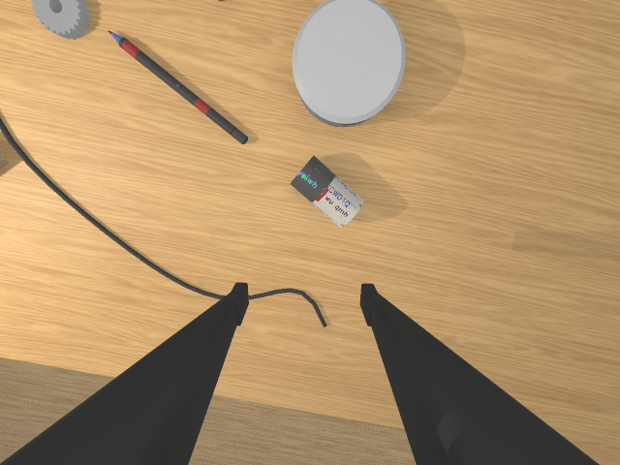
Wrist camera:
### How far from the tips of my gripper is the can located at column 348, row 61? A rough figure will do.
7 inches

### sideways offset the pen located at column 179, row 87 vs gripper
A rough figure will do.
4 inches to the left

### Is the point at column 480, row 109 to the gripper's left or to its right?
Right

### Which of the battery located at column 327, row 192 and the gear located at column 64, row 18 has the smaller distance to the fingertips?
The battery

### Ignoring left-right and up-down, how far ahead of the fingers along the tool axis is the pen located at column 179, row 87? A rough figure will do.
5 inches

